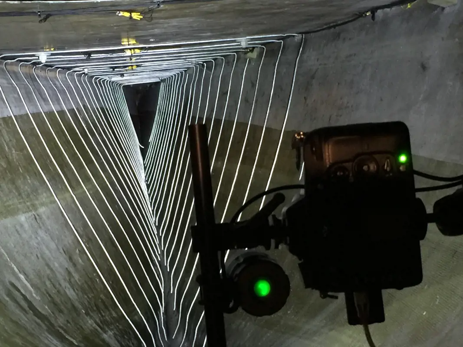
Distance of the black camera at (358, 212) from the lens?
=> 0.56 m
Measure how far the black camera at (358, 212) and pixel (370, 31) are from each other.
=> 0.30 m
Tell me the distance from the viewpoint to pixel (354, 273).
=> 0.57 m
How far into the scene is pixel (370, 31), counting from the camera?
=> 0.78 m
